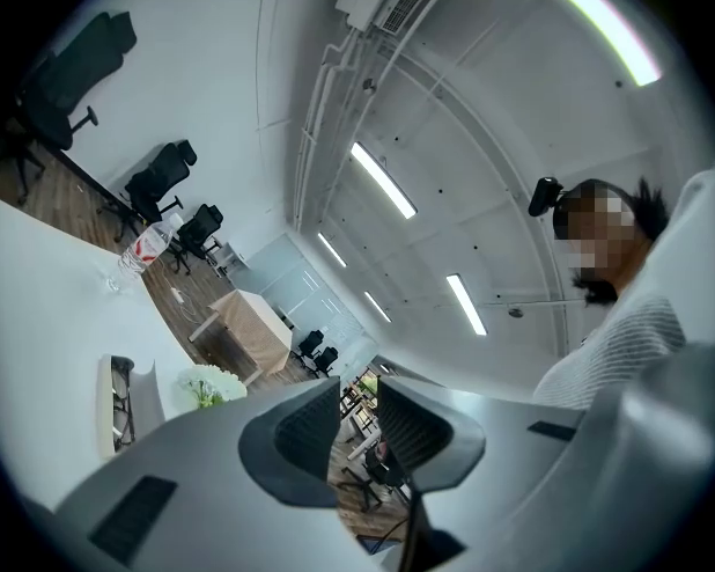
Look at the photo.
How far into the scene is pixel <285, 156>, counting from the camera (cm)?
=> Around 273.2 cm.
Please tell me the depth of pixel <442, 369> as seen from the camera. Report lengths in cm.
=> The depth is 358.5 cm.
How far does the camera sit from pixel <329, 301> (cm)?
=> It's 508.0 cm away.
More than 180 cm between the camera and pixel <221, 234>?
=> Yes.
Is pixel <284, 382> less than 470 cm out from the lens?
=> Yes.
